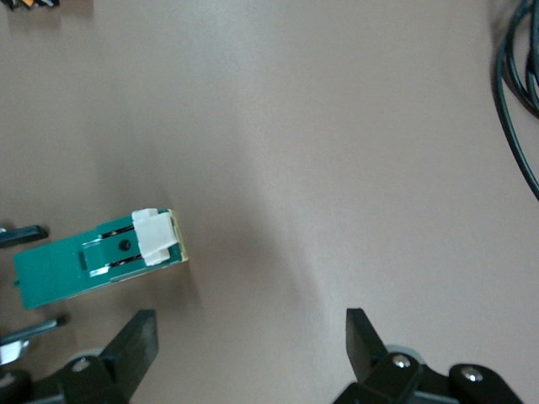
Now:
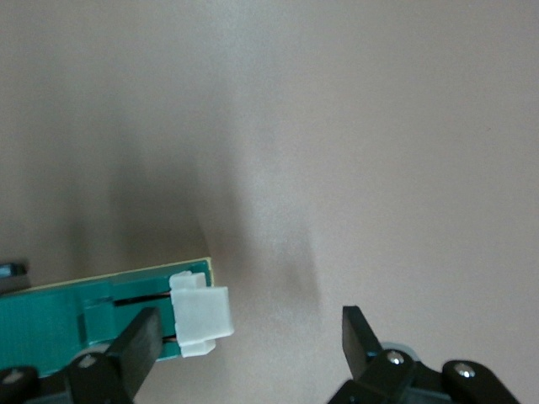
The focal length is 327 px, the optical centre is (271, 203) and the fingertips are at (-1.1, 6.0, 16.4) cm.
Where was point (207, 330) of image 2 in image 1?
[159, 242]
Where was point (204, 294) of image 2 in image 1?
[154, 220]
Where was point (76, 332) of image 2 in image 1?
[79, 264]
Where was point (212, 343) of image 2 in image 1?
[165, 253]
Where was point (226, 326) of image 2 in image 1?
[170, 237]
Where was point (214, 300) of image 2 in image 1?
[160, 222]
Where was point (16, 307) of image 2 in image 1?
[36, 253]
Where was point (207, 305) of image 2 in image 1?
[156, 226]
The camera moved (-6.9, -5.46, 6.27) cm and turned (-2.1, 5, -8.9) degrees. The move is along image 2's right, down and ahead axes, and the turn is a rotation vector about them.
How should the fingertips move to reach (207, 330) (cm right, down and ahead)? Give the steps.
In image 1: (159, 242)
Lens distortion: small
With the camera's turn undone = (159, 242) rotated by (2.1, -5, 8.9) degrees = (123, 210)
Disparity in y = 210 − 330 = -120 px
Pixels from centre = 210 − 203 = 7 px
Depth = (focal length × move down − pixels from centre × move ahead) / disparity = (327 × (-5.46) − 7 × 6.27) / (-120) = (-1785.42 − 43.89) / (-120) = -1829.31 / (-120) = 15.2 cm
Right of the camera = (x − centre x) × depth / focal length = (207 − 271) × 15.2 / 327 = -3.0 cm
Down from the camera = (y − centre y) × depth / focal length = (330 − 203) × 15.2 / 327 = 5.9 cm
From the fingertips = (right, down, depth) − fingertips = (-3.0, 5.9, 15.2) − (-1.1, 6.0, 16.4) = (-1.9, -0.1, -1.2) cm
Is that point where the fingertips would close? yes
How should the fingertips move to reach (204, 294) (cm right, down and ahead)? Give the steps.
In image 1: (154, 220)
Lens distortion: small
With the camera's turn undone = (154, 220) rotated by (2.1, -5, 8.9) degrees = (120, 187)
Disparity in y = 187 − 294 = -107 px
Pixels from centre = 187 − 203 = -16 px
Depth = (focal length × move down − pixels from centre × move ahead) / disparity = (327 × (-5.46) − (-16) × 6.27) / (-107) = (-1785.42 − (-100.32)) / (-107) = -1685.1 / (-107) = 15.7 cm
Right of the camera = (x − centre x) × depth / focal length = (204 − 271) × 15.7 / 327 = -3.2 cm
Down from the camera = (y − centre y) × depth / focal length = (294 − 203) × 15.7 / 327 = 4.4 cm
From the fingertips = (right, down, depth) − fingertips = (-3.2, 4.4, 15.7) − (-1.1, 6.0, 16.4) = (-2.1, -1.6, -0.7) cm
Is that point where the fingertips would close? maybe
